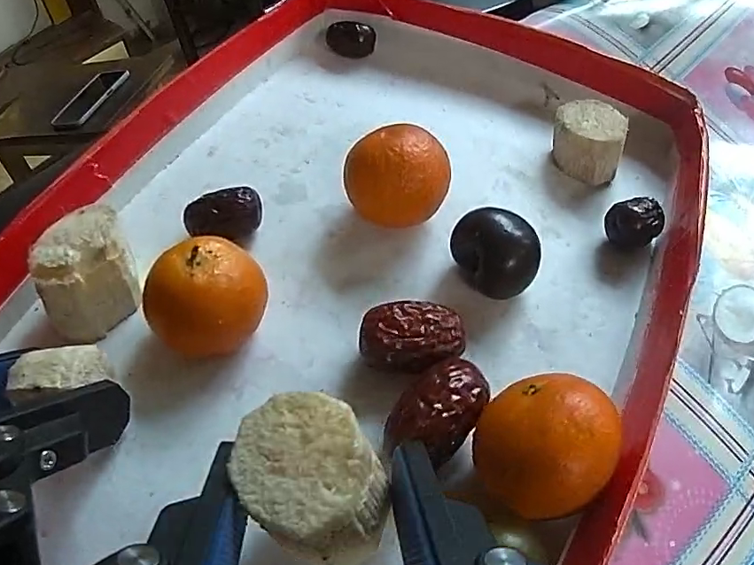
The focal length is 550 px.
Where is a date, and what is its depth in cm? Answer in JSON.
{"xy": [404, 336], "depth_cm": 14.3}
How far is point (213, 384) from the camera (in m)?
0.16
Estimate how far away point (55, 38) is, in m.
1.46
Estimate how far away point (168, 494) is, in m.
0.14
